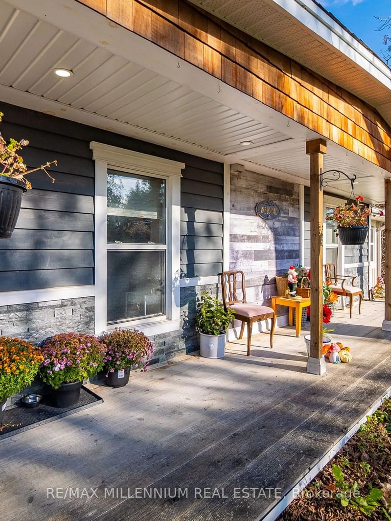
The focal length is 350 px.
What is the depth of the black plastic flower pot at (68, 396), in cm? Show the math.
Edges: (51, 394), (80, 394)
Actual span: about 21.1 cm
Span in the image = 80 - 51 = 29 px
Depth = focal length * actual span / span in the image = 350 * 21.1 / 29 = 254.7 cm
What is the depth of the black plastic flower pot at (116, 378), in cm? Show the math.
Edges: (105, 377), (129, 377)
Actual span: about 19.9 cm
Span in the image = 129 - 105 = 24 px
Depth = focal length * actual span / span in the image = 350 * 19.9 / 24 = 290.2 cm
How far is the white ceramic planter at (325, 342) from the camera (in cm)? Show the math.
Edges: (304, 341), (331, 341)
Actual span: about 27.9 cm
Span in the image = 331 - 304 = 27 px
Depth = focal length * actual span / span in the image = 350 * 27.9 / 27 = 361.7 cm
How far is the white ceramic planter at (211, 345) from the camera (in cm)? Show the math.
Edges: (199, 345), (225, 345)
Actual span: about 27.7 cm
Span in the image = 225 - 199 = 26 px
Depth = focal length * actual span / span in the image = 350 * 27.7 / 26 = 372.9 cm
